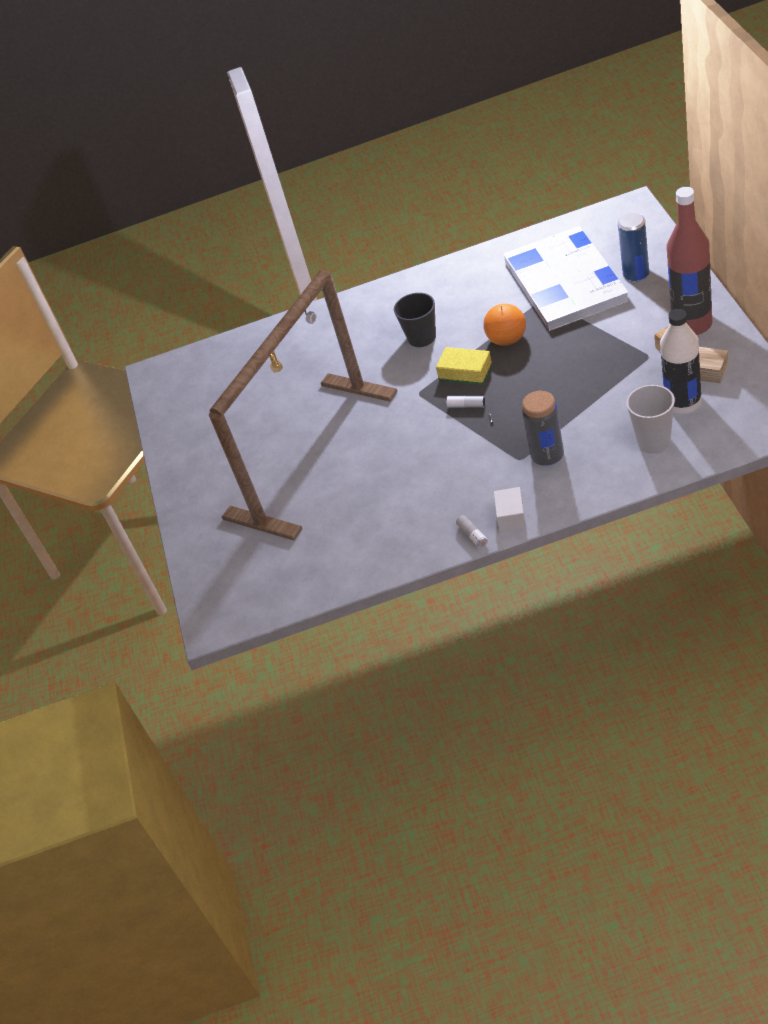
Going straight from the battery seen at (465, 401) to the sponge seen at (464, 366) covers 0.08 m.
Measured from the camera, the bottle seen at (681, 363) is 2.33 m away.
The camera is separated from the battery seen at (465, 401) by 2.53 m.
